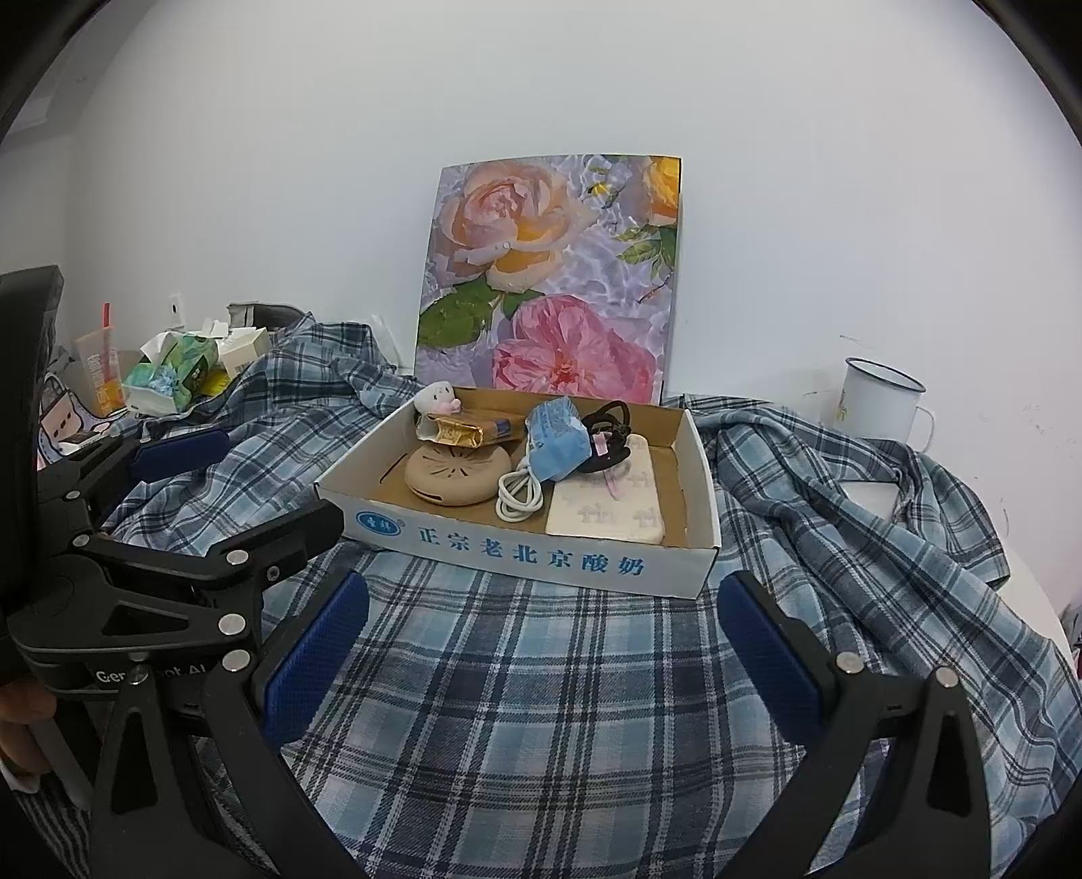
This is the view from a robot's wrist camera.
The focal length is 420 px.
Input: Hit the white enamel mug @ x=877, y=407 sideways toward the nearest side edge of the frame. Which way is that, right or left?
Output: right
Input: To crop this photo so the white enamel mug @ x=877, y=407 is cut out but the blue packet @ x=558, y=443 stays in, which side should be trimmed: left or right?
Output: right
